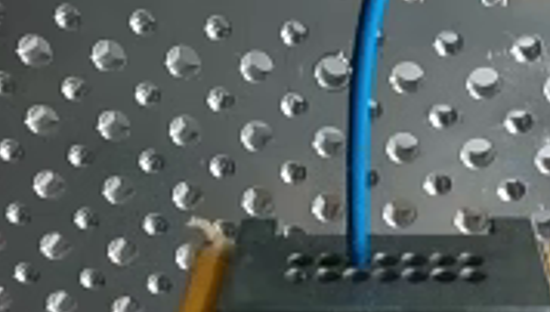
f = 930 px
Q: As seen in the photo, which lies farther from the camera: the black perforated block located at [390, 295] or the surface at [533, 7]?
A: The surface at [533, 7]
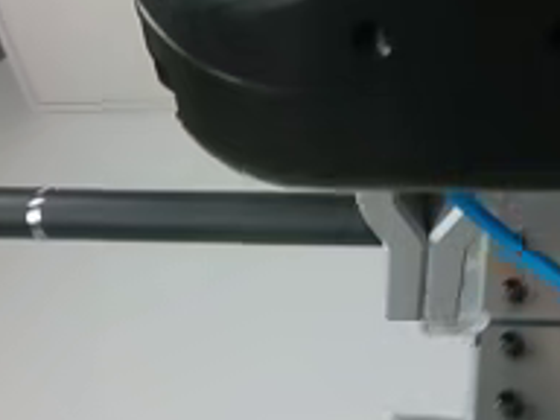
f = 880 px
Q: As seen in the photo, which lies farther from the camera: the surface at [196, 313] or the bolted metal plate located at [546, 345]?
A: The surface at [196, 313]
